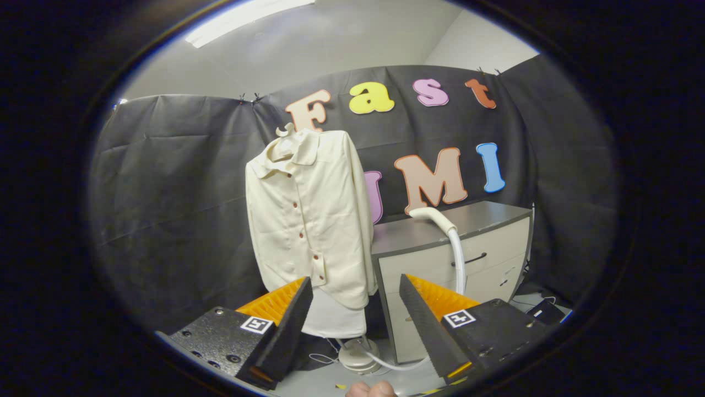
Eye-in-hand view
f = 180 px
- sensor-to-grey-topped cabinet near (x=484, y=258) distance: 40.6 centimetres
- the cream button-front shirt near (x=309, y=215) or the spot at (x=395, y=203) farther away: The spot at (x=395, y=203)
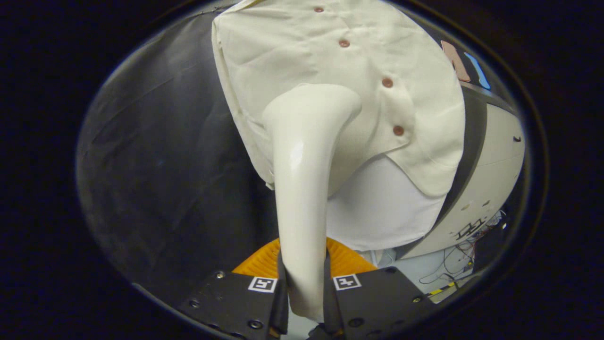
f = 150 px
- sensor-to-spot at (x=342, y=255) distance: 9.8 centimetres
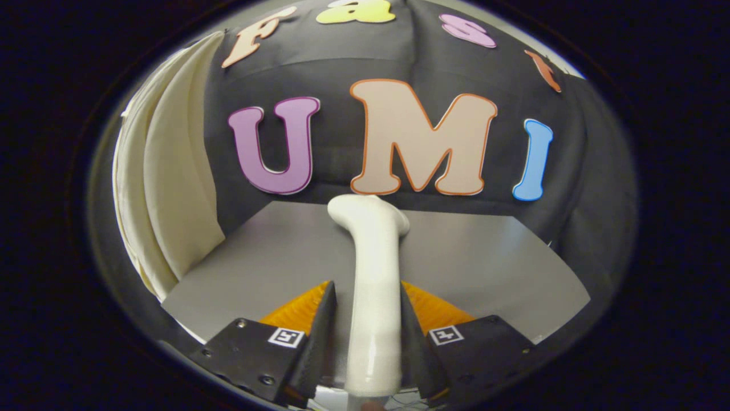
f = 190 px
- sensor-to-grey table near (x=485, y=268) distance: 18.1 centimetres
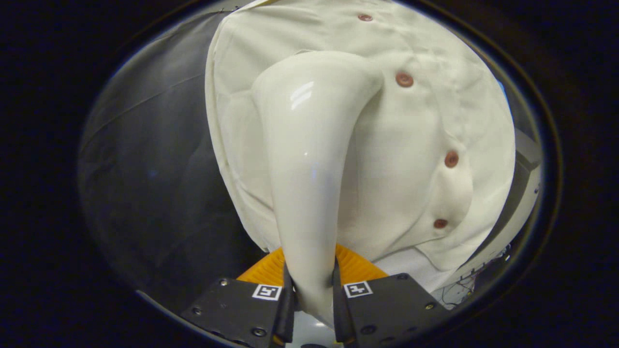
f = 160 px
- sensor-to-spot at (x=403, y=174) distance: 13.2 centimetres
